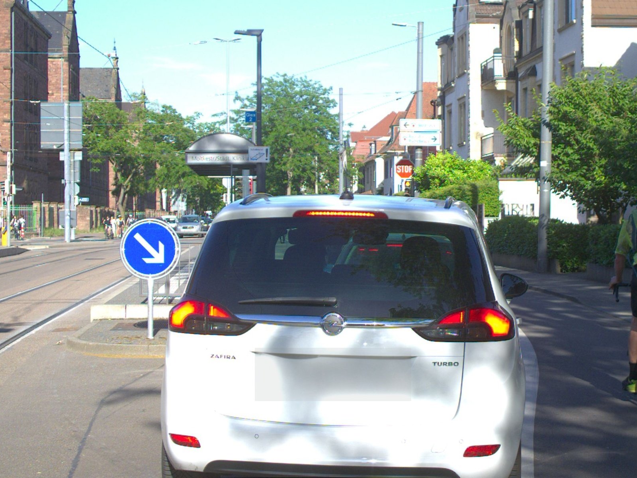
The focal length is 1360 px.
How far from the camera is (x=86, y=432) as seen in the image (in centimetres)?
960

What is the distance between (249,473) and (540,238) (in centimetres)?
3100

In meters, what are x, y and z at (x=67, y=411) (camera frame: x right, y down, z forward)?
(-1.94, 1.32, 10.55)

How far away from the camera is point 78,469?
8.11 metres

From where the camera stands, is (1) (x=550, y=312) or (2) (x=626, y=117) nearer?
(1) (x=550, y=312)

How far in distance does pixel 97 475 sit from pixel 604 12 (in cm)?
4420

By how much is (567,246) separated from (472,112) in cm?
3670

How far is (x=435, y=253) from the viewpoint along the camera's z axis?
631 centimetres

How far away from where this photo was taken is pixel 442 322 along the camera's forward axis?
6.35 m

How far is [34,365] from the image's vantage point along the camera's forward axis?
14.0 metres

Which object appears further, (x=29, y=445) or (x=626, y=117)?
(x=626, y=117)

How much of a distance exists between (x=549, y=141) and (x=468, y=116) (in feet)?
121

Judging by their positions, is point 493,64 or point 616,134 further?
point 493,64

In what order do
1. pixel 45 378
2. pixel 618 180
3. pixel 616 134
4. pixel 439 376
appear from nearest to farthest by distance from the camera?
1. pixel 439 376
2. pixel 45 378
3. pixel 616 134
4. pixel 618 180

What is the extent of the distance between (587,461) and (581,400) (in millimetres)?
2915

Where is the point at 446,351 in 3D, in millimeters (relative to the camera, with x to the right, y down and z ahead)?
(585, 510, 6227)

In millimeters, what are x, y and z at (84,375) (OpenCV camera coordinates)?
(-2213, 1281, 12923)

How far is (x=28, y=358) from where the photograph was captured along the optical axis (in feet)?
47.0

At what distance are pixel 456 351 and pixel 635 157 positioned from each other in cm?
2472

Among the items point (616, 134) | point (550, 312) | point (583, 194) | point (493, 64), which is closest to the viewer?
point (550, 312)

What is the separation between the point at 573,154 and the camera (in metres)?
34.8

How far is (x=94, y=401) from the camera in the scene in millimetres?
11163

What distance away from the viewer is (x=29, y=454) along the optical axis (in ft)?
28.5
